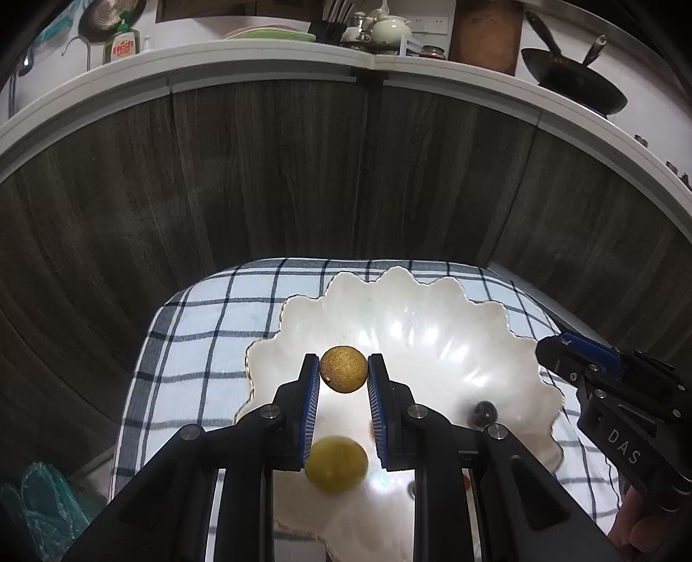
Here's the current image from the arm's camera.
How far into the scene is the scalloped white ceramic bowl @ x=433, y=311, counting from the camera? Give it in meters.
~0.282 metres
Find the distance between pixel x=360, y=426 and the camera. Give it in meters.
~0.220 metres
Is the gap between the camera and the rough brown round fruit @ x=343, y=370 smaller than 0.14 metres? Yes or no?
yes
